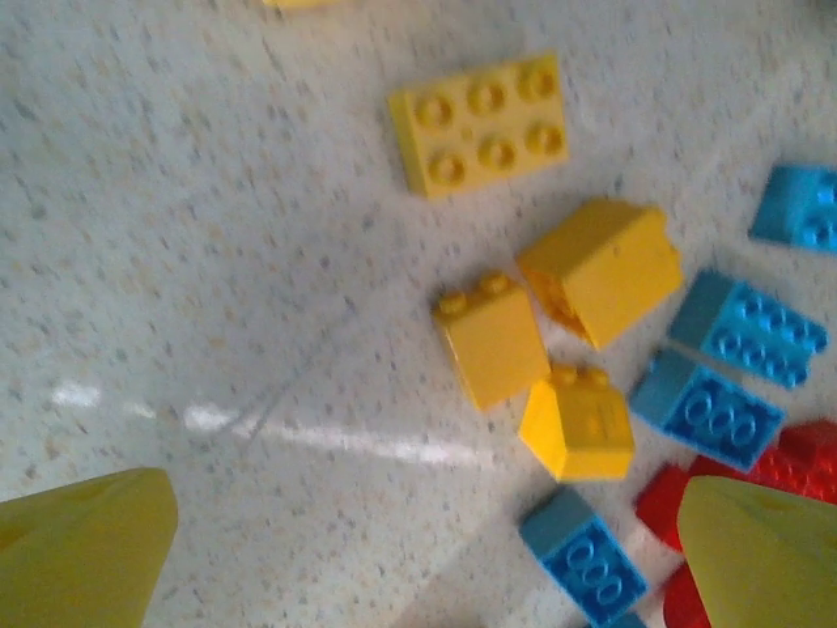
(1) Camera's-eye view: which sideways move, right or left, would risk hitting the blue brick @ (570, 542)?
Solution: Right
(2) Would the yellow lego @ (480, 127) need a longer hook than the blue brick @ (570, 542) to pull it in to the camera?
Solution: No
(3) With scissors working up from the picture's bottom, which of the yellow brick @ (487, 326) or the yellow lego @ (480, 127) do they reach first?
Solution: The yellow brick
